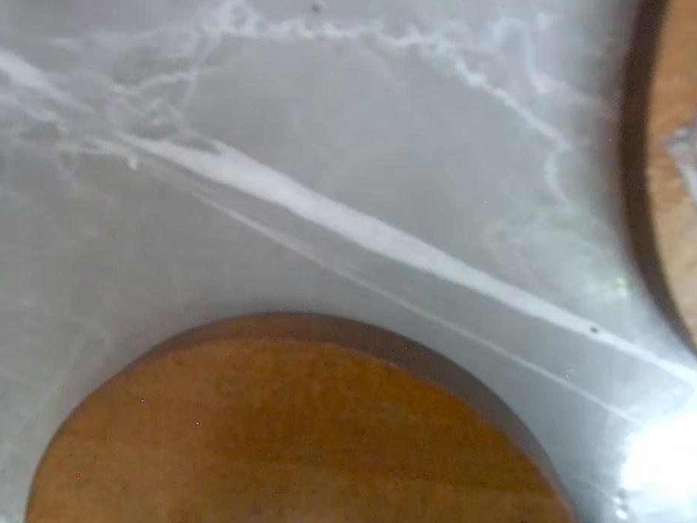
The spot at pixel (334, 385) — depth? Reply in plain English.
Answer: Looking through the camera, the spot at pixel (334, 385) is about 8.0 cm away.
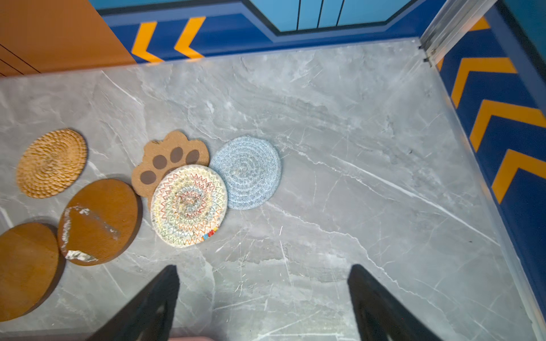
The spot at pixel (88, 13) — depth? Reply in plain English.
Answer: Looking through the camera, the spot at pixel (88, 13) is about 30.2 cm away.
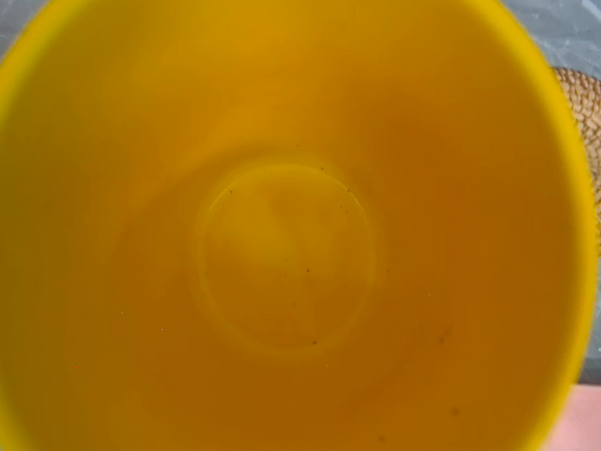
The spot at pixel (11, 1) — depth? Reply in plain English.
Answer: Looking through the camera, the spot at pixel (11, 1) is about 22.7 cm away.
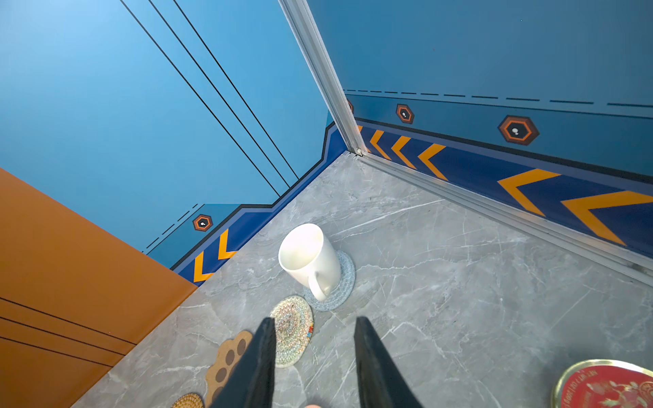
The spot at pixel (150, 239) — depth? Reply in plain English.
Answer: Looking through the camera, the spot at pixel (150, 239) is about 53.7 cm away.
